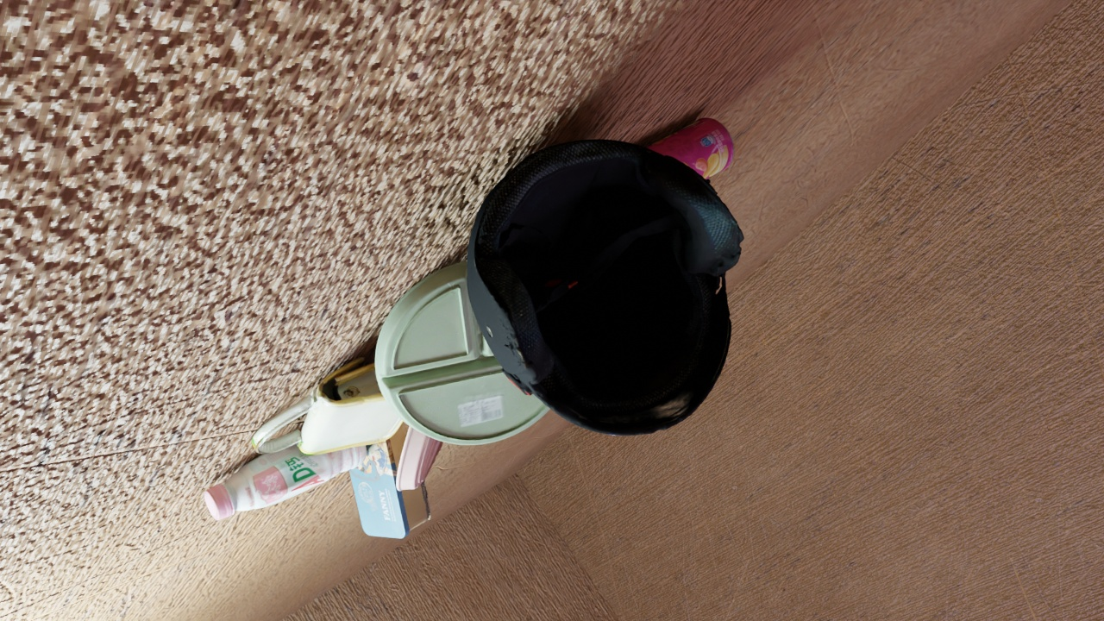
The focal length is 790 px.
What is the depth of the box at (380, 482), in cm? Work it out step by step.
Edge pixels: (372, 444), (403, 538)
Real size ≈ 13.7 cm
Size in pixels = √((403 - 372)² + (538 - 444)²) = 99 px
Distance = focal length · real size / size in pixels = 790 · 13.7 / 99 = 109.3 cm
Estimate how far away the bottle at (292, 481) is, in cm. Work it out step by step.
Edge pixels: (208, 511), (364, 446)
Real size ≈ 21.3 cm
Size in pixels = √((364 - 208)² + (511 - 446)²) = 169 px
Distance = focal length · real size / size in pixels = 790 · 21.3 / 169 = 99.6 cm
